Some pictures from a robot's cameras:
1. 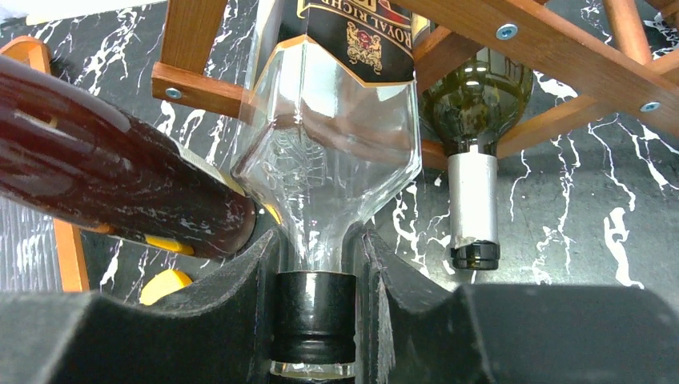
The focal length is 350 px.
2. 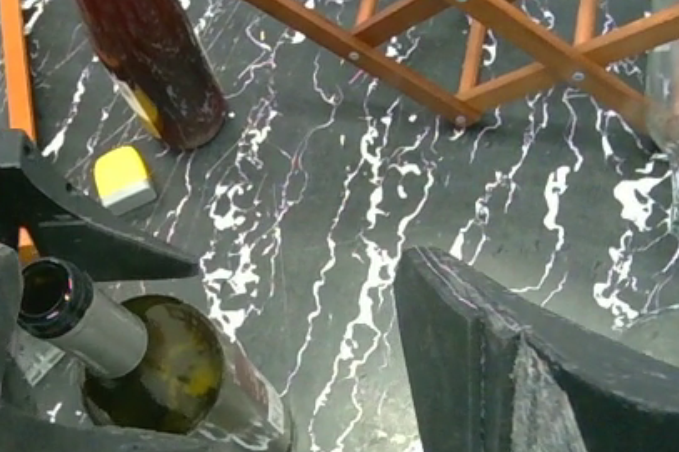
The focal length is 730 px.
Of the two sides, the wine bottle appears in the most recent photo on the left.
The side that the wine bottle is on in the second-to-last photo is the left.
